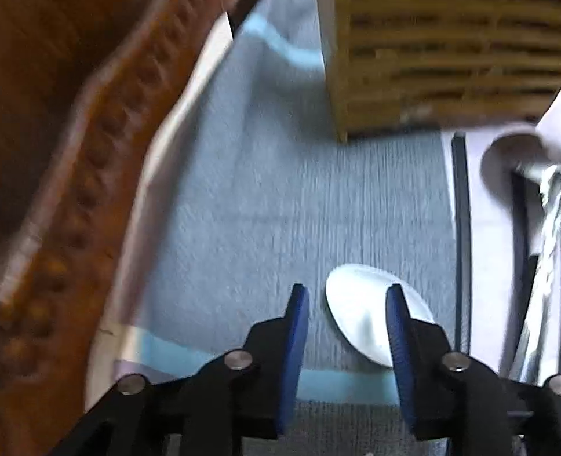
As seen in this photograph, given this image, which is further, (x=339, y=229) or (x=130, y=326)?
(x=339, y=229)

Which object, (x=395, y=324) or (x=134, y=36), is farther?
(x=134, y=36)

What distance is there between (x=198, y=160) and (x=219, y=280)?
0.228 ft

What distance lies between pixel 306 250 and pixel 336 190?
38 mm

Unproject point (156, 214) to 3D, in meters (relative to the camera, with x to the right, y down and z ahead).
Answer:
(-0.068, -0.007, 0.186)

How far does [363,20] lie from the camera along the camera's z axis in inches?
4.62

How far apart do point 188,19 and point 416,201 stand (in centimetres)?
15.3

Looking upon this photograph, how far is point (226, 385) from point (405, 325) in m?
0.051

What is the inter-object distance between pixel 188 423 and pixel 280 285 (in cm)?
11.5

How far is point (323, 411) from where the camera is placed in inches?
6.34

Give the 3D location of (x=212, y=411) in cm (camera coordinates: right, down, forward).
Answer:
(-1.5, 3.7, 6.5)

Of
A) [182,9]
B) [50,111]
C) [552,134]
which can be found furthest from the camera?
[552,134]

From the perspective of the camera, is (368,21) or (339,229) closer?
(368,21)

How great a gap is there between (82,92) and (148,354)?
4.45 inches

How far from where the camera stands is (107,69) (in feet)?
0.372

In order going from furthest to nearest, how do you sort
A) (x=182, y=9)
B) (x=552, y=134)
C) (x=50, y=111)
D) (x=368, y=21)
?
(x=552, y=134), (x=182, y=9), (x=368, y=21), (x=50, y=111)

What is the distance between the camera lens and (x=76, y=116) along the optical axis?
0.104 meters

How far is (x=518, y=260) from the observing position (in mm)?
157

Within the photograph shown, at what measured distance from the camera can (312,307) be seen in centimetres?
16.9

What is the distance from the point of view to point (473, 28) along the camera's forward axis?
0.117 metres

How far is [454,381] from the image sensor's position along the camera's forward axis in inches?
2.65

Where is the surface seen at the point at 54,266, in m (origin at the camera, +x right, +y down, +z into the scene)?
(-0.073, 0.013, 0.097)

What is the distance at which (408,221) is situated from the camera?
0.586 feet
